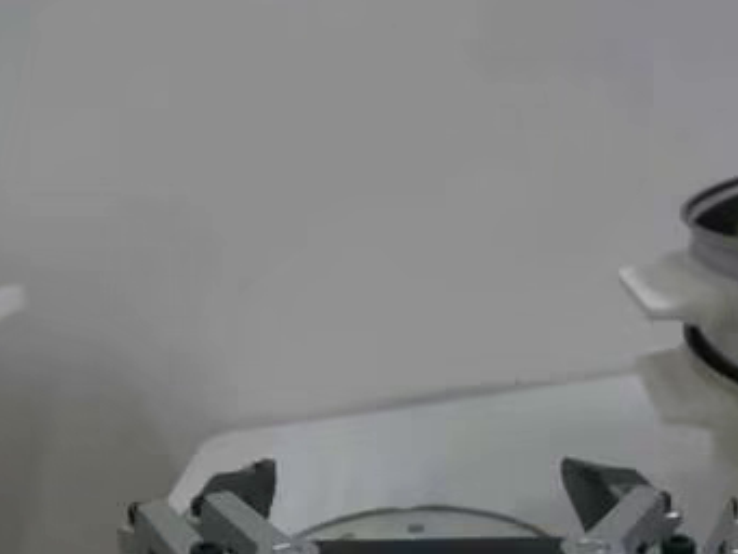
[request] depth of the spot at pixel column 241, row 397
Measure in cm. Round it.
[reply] I'd say 76 cm.
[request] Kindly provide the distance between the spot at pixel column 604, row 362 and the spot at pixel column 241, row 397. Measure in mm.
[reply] Looks like 384 mm.
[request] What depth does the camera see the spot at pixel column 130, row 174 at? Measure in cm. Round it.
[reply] 72 cm from the camera.
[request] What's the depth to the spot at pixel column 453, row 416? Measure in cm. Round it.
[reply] Roughly 70 cm.
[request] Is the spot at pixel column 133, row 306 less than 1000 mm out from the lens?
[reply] Yes
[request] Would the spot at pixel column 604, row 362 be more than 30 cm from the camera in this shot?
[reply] Yes
